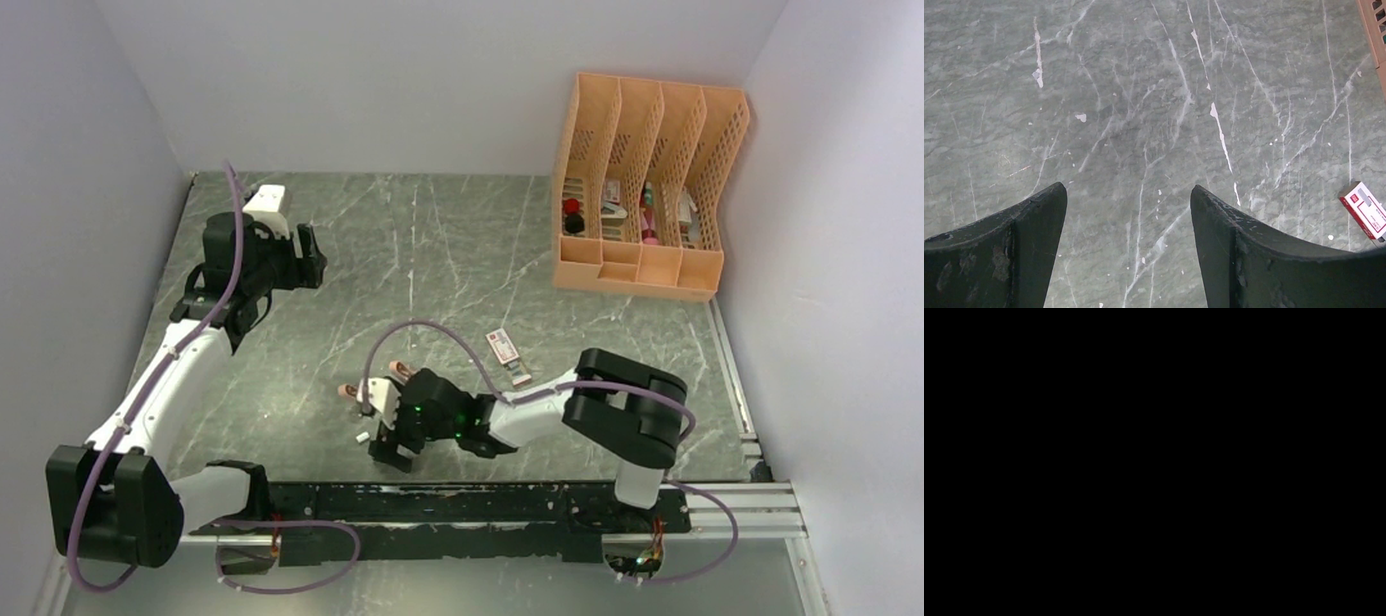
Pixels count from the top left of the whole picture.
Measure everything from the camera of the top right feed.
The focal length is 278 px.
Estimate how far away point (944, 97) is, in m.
0.332
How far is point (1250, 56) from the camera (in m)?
0.411
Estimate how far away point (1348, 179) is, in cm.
38.9
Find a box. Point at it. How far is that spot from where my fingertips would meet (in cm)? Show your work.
Where the fingertips would meet: pixel (1127, 188), depth ~ 14.9 cm
Box: pixel (1367, 210), depth ~ 36.8 cm
Forward = object depth - fingertip depth = 36.8 - 14.9 = 21.9 cm
Right of the fingertips ~ 31.4 cm
Down from the fingertips ~ 5.7 cm
Distance = sqrt(forward**2 + right**2 + down**2) = sqrt(21.9**2 + 31.4**2 + 5.7**2) = 38.7 cm
